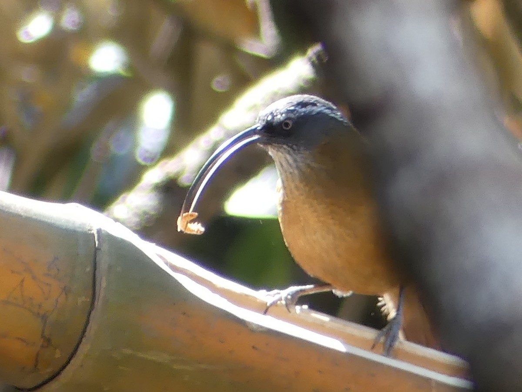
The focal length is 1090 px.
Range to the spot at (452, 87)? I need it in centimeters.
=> Close to 29.4cm.
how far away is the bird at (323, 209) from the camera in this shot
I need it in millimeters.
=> Maybe 429mm.
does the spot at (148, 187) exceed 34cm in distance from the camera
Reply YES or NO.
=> YES
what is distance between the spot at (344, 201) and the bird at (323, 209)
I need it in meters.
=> Straight line: 0.009m.
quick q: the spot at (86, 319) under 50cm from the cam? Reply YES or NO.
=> YES
